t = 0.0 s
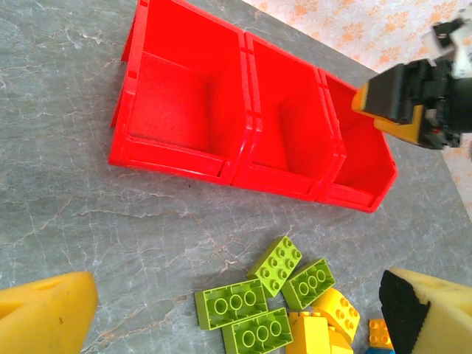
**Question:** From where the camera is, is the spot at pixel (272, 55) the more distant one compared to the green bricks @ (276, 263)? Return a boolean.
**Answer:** True

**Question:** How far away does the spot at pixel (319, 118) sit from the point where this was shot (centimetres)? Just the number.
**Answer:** 36.4

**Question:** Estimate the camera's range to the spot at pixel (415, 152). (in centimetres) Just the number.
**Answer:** 64.8

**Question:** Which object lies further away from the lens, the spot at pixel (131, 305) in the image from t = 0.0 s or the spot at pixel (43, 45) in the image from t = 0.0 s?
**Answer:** spot at pixel (43, 45) in the image from t = 0.0 s

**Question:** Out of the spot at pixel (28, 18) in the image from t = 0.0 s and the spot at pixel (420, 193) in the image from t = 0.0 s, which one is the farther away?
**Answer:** spot at pixel (420, 193) in the image from t = 0.0 s

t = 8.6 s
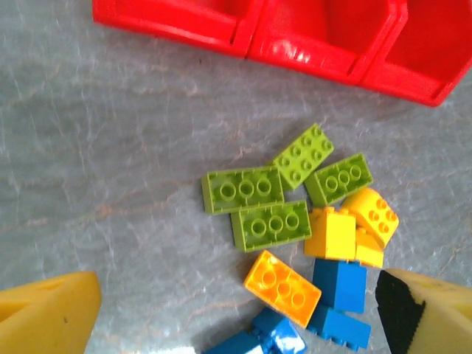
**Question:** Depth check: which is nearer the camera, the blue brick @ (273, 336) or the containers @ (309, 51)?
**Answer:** blue brick

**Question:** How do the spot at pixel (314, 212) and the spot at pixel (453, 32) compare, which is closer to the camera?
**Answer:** spot at pixel (314, 212)

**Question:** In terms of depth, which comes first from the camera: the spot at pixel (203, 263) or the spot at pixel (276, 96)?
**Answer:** spot at pixel (203, 263)

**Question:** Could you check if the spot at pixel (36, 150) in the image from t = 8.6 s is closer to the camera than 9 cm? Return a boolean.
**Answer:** False

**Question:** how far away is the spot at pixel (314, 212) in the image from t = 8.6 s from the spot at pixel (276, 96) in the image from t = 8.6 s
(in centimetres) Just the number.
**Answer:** 11.7

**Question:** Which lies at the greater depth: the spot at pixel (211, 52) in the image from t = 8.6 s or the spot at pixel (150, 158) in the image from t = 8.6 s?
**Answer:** spot at pixel (211, 52) in the image from t = 8.6 s

